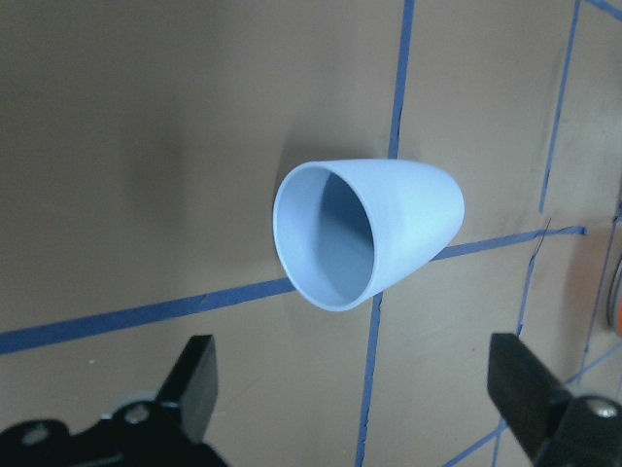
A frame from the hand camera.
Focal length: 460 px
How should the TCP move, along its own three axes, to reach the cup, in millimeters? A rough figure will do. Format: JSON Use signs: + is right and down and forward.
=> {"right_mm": 12, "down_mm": -39, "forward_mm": 66}
